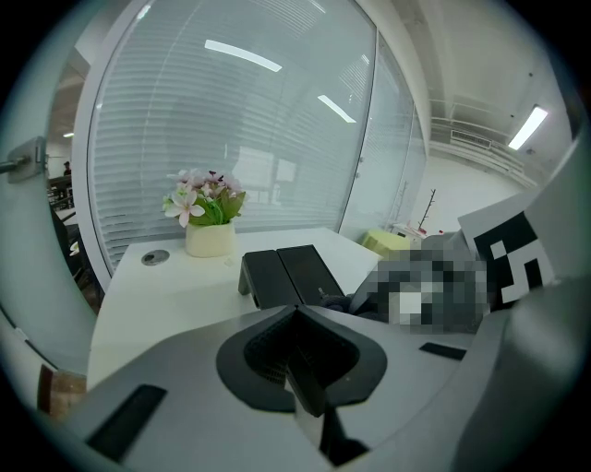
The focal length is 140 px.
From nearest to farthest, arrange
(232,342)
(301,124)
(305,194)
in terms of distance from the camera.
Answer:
1. (232,342)
2. (301,124)
3. (305,194)

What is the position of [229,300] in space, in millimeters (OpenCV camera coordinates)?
(-111, 104, 209)

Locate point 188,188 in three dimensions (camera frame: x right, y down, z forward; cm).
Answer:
(-20.8, -9.6, 22.4)

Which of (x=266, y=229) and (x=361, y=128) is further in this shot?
(x=361, y=128)

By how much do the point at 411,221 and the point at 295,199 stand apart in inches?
123.61

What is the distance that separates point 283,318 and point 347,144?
784 mm

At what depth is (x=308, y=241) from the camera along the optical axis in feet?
1.696

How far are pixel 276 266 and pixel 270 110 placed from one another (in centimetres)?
48.3

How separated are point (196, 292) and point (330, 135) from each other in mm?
707

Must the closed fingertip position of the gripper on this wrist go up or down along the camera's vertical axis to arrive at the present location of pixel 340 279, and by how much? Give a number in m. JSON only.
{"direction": "down", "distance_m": 0.051}

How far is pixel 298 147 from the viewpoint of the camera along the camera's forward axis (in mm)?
470

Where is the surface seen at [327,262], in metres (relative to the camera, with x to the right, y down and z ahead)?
(0.091, 0.072, 0.397)

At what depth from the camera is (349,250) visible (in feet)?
1.685

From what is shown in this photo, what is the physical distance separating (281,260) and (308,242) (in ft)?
1.063

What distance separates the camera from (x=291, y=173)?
1.645ft

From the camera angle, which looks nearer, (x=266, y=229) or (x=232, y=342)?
(x=232, y=342)

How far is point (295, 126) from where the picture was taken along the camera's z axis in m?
0.425

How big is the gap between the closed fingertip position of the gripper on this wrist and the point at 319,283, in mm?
81

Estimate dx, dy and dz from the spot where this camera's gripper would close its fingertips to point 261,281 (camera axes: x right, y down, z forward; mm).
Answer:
(-47, -4, 41)

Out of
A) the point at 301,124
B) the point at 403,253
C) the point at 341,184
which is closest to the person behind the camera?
the point at 403,253

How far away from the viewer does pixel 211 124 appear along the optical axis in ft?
0.930

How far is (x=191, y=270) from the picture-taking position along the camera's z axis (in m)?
0.243

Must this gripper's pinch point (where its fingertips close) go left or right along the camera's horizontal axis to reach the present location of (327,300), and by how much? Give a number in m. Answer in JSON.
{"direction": "right", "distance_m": 0.028}

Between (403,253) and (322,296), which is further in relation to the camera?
(322,296)

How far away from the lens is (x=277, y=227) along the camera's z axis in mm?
569

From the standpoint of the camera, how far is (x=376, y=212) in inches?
44.02

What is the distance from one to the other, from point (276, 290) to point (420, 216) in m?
3.479
